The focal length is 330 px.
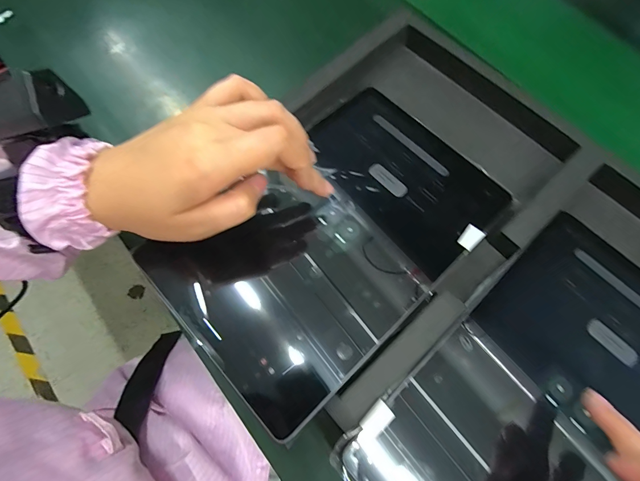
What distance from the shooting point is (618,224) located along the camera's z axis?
267 millimetres

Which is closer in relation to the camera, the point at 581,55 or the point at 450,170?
the point at 450,170

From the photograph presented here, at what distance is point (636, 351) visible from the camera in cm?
22.9

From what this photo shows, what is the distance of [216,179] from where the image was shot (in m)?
0.176

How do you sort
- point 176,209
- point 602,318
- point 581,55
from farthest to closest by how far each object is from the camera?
point 581,55 > point 602,318 > point 176,209

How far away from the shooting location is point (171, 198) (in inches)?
7.02

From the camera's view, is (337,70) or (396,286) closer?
(396,286)

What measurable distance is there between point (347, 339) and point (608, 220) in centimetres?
23.1

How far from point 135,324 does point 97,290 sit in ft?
0.549

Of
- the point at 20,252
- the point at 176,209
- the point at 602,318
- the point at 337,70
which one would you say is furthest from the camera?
the point at 337,70

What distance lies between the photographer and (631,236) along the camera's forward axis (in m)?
0.265

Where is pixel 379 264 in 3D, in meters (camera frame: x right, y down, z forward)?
(0.044, 0.018, 0.245)

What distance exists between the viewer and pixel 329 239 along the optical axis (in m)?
0.253

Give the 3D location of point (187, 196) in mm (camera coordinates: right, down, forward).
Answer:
(-71, -23, 178)

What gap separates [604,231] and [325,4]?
57.2 cm

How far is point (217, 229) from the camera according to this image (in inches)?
7.64

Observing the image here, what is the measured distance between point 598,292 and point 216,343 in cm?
27.5

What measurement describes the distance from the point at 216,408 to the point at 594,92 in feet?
3.280

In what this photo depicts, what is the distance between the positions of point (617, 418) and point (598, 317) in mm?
82

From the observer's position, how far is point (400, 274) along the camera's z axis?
244 mm

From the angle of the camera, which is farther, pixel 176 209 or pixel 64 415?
pixel 64 415

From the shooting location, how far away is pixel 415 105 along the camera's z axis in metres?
0.327

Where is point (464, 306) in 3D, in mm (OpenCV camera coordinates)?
(102, 47, 237)
